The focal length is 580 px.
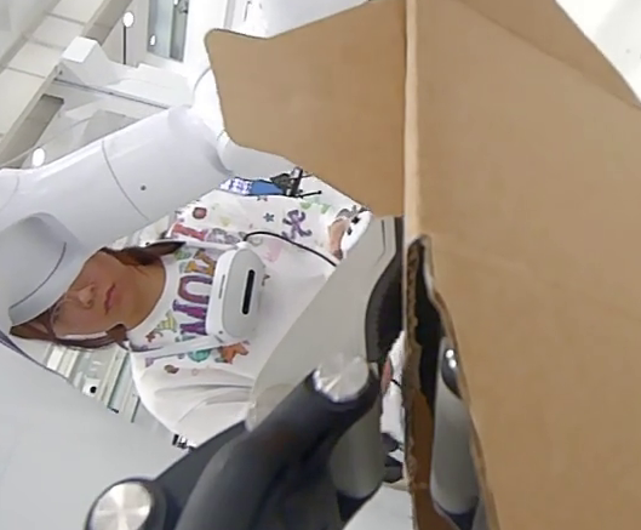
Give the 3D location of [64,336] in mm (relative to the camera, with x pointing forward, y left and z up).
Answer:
(921, 366, -98)

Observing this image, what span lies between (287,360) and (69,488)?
0.414 m

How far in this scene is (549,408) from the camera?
0.065 m

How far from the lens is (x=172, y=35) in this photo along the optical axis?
6.720 m

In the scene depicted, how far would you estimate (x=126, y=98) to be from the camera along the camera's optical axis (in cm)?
619.6

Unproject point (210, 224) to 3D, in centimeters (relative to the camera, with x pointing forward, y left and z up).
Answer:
(105.0, 19.0, 7.5)

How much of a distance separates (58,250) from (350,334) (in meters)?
0.554

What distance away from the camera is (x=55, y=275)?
59.7cm

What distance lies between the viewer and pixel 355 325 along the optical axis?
0.099m

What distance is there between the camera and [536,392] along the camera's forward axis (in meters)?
0.066

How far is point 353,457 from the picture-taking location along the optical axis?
8.4 cm

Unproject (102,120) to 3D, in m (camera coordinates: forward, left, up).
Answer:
(6.067, 2.155, 1.454)

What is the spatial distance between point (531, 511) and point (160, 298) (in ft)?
3.179

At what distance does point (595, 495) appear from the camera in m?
0.062

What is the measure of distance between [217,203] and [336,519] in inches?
40.22

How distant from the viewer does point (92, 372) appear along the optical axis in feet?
15.047
